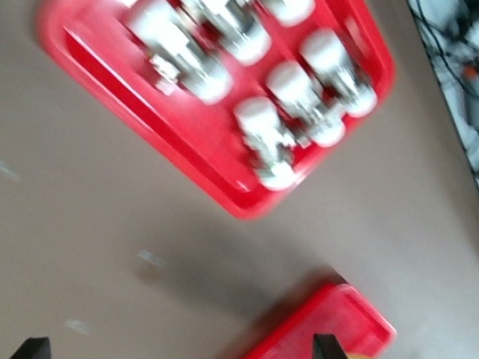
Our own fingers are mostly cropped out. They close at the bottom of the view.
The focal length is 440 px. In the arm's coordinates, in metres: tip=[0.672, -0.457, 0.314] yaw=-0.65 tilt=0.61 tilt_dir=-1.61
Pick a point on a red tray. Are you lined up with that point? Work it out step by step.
Red tray: pixel (86, 35)
Where the gripper would land, going straight down: (71, 77)
Error right in the image ≈ 0.021 m
Error up in the image ≈ 0.032 m
Image right, in the arm's axes = (cos(yaw), sin(yaw)) = (cos(-0.65), sin(-0.65)) = (0.796, -0.605)
Image up, in the arm's axes = (-sin(yaw), cos(yaw)) = (0.605, 0.796)
Move = error right × image right + error up × image up = 0.021 × (0.796, -0.605) + 0.032 × (0.605, 0.796) = (0.036, 0.013) m
New position = tip + move = (0.672, -0.457) + (0.036, 0.013) = (0.708, -0.444) m
Length of the move = √(0.036² + 0.013²) = 0.038 m
Lined up (within 0.02 m)? 0.038 ≥ 0.02, so no
